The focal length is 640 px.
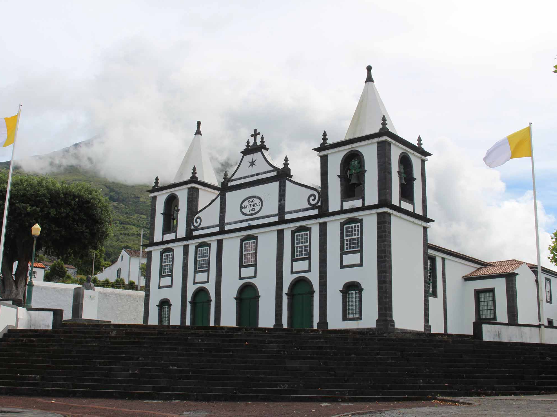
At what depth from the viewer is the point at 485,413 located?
451 inches

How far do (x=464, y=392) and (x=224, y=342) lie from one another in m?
6.63

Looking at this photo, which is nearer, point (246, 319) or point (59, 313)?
point (59, 313)

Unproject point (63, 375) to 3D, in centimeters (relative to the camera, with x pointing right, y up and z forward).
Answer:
(-550, -429, 1618)

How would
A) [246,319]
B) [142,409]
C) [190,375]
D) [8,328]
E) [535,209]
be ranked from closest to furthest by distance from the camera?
[142,409]
[190,375]
[8,328]
[535,209]
[246,319]

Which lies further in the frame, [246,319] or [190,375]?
[246,319]

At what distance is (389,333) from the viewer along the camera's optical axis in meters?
22.4

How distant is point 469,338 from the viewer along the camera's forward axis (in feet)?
70.7

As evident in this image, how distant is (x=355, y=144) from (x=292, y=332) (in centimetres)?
1019

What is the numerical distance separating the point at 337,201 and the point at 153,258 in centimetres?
1194

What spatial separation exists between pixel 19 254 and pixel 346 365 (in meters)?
23.0

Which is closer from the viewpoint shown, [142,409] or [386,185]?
[142,409]

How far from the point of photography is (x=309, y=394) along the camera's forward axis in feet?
48.9

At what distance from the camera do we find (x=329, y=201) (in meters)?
27.7

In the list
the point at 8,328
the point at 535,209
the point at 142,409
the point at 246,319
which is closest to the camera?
the point at 142,409

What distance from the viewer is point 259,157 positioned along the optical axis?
30988 millimetres

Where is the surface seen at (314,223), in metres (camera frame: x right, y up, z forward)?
(1.55, -0.64, 27.77)

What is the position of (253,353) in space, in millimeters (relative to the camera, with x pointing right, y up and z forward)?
(-673, -3919, 17146)

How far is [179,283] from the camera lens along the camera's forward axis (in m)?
32.5

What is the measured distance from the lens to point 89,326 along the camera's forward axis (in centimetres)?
2038

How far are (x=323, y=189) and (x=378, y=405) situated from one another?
1511cm

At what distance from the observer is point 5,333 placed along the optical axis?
1948cm

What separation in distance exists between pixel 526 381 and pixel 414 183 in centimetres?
1190
